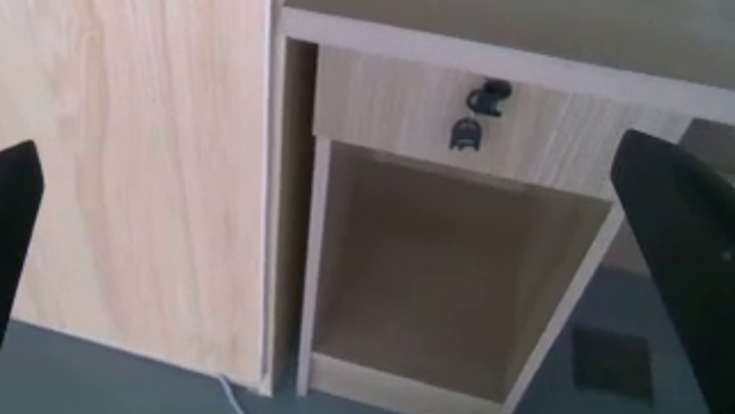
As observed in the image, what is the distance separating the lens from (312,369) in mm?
1064

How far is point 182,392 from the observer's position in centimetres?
107.9

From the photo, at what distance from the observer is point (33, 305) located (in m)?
0.979

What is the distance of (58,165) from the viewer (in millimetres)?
748

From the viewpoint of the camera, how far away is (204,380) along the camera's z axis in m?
1.095

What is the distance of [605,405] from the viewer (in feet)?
3.800

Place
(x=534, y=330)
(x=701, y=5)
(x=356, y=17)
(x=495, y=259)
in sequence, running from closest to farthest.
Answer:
(x=356, y=17)
(x=701, y=5)
(x=534, y=330)
(x=495, y=259)

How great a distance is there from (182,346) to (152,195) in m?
0.302

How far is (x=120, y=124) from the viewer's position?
692 millimetres

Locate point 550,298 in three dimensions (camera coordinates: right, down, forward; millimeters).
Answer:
(197, 102, 873)

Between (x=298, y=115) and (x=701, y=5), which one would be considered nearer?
(x=701, y=5)

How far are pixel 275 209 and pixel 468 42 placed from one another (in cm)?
27.7

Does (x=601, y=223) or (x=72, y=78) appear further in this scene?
(x=601, y=223)

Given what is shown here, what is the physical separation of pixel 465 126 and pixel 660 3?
180 millimetres

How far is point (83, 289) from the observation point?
36.39 inches

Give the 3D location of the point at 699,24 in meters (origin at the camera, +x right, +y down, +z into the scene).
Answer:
(0.252, -0.141, 0.621)

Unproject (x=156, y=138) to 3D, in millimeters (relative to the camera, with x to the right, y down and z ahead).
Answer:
(-203, -65, 701)

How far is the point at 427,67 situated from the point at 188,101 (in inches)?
8.38

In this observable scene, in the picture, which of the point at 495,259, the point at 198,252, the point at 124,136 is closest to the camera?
the point at 124,136

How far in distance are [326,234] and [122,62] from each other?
1.031ft

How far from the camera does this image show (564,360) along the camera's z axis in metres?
1.191

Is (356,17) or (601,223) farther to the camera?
(601,223)

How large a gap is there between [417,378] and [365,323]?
0.102 meters
